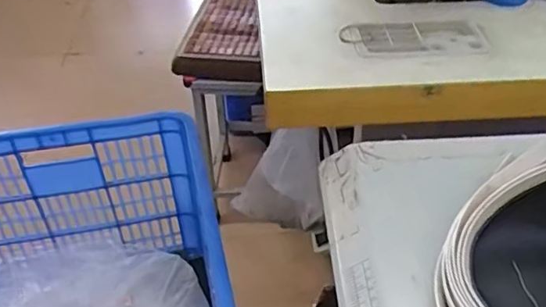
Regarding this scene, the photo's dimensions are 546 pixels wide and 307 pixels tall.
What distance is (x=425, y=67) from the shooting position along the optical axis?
0.635 meters

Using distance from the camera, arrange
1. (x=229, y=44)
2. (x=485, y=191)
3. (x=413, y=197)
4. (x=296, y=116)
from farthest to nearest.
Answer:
(x=229, y=44) > (x=296, y=116) > (x=413, y=197) > (x=485, y=191)

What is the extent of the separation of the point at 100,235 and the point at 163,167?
16.6 centimetres

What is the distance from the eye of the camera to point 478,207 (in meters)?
0.421

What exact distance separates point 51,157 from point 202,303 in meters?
0.309

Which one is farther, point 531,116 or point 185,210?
point 185,210

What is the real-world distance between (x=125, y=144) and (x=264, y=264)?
1.922 feet

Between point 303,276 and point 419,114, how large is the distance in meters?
0.800

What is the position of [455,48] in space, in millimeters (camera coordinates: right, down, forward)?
(209, -120, 646)

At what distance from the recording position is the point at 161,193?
3.134ft

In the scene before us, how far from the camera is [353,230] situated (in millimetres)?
491

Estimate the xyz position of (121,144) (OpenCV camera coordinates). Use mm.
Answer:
(-222, -11, 872)

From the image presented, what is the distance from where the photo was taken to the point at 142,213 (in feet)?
3.184

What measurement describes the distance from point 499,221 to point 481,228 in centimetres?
1.5

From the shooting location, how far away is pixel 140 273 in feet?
3.047

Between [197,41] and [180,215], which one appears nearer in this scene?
[180,215]

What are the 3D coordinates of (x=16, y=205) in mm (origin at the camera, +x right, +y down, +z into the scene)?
(-389, 81, 906)

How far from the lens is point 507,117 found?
24.10 inches

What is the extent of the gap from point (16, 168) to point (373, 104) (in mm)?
551

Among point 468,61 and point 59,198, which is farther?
point 59,198

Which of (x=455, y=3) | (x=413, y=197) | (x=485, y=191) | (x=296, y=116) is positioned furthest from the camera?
(x=455, y=3)

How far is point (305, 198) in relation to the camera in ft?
3.343

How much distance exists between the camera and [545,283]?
39.0cm
